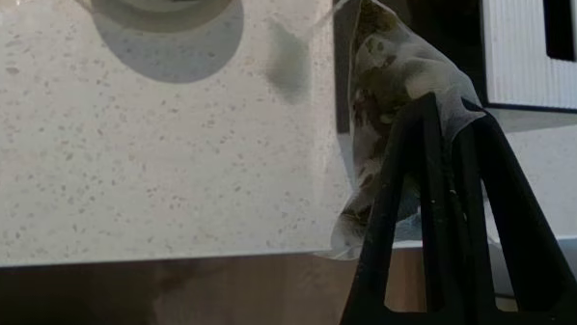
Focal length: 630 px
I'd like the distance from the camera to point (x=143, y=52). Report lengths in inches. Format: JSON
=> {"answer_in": 15.8}
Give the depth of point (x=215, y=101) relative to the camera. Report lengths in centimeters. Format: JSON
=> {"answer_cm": 41.9}
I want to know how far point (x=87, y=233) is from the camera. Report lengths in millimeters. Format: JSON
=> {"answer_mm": 379}
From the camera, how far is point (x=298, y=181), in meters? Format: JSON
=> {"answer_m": 0.441}
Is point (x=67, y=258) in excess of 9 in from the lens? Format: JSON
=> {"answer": true}
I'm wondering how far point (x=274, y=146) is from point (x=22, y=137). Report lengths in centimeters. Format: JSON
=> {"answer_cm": 14.9}
